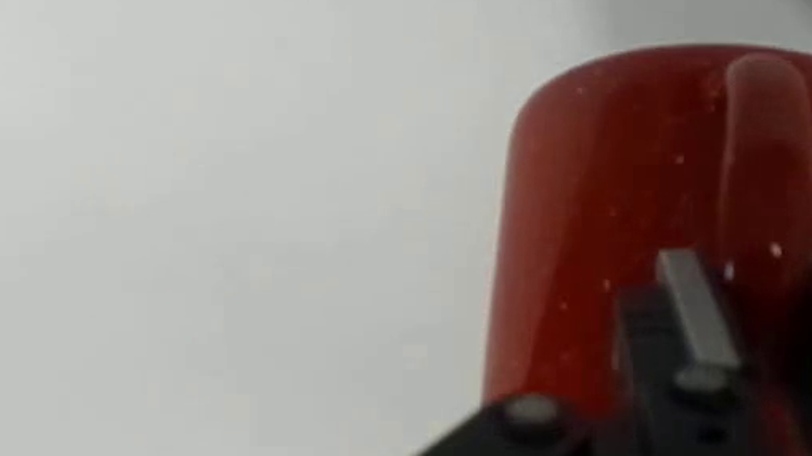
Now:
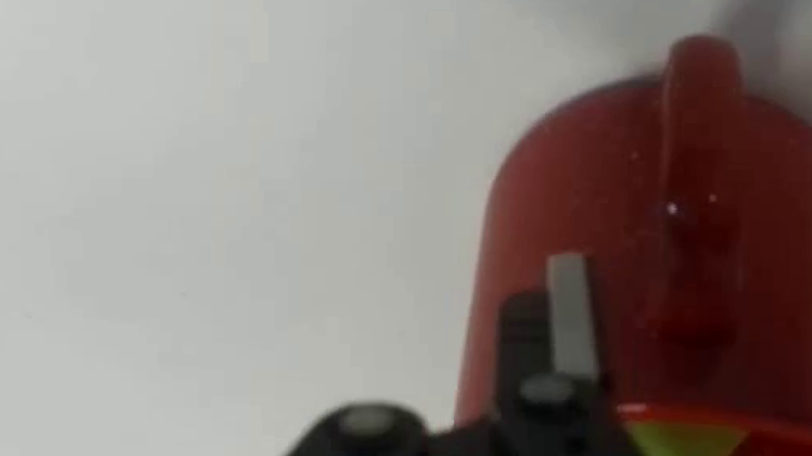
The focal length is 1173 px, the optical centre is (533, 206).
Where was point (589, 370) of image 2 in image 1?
on the gripper
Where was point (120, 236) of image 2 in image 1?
[243, 21]
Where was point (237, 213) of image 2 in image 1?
out of view
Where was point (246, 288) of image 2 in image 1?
[353, 74]
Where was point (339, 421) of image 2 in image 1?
on the gripper
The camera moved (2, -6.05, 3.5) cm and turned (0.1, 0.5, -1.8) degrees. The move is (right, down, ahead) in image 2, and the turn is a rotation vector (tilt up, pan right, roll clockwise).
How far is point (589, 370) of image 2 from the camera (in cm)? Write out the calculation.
Same point in image 1: it moves with the camera, so can't triangulate
Depth by eye ≈ 13.3 cm
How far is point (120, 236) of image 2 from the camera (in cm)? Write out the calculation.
Same point in image 1: (243, 21)
Lens distortion: small
Corrected for the turn = (243, 21) rotated by (-0.1, -0.5, 1.8) degrees = (238, 14)
Shift in y = 14 − 236 = -222 px
Pixels from centre = 14 − 206 = -192 px
Depth = (focal length × move down − pixels from centre × move ahead) ÷ shift = (1173 × (-6.05) − (-192) × 3.5) ÷ (-222) = (-7096.65 − (-672)) ÷ (-222) = -6424.65 ÷ (-222) = 28.9 cm
